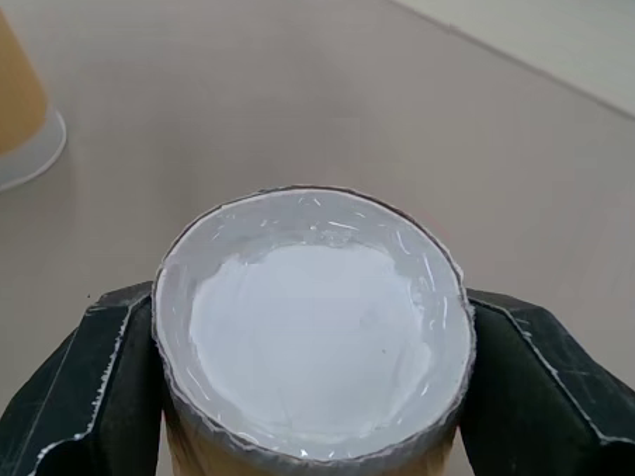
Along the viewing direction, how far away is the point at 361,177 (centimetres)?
That's 26.2 cm.

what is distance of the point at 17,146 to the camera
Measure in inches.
It's 9.4 in away.

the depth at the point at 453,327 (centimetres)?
Approximately 8.4 cm.

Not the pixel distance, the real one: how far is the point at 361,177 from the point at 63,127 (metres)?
The distance is about 0.150 m.

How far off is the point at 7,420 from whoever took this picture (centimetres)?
It's about 5.8 cm away.

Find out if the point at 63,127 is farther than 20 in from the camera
No

